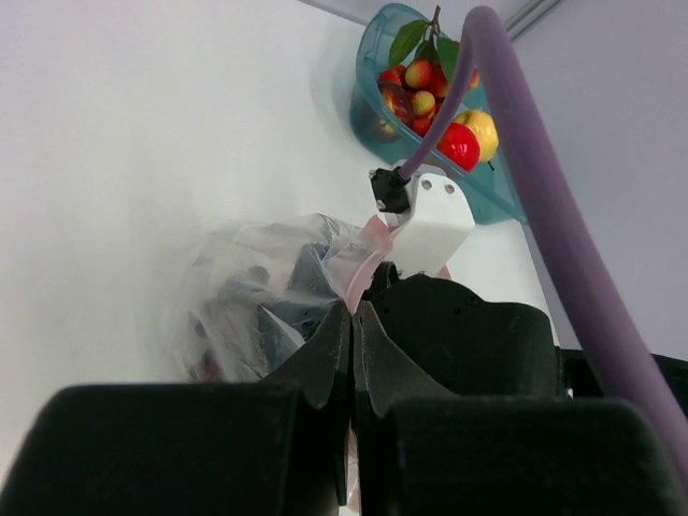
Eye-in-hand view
Judging by eye, the surface at (25, 393) is 0.295 metres from the camera.
Judging by eye, the surface at (122, 62) is 0.420 metres from the camera.
Judging by eye, the surface at (449, 311) is 0.145 metres from the camera.
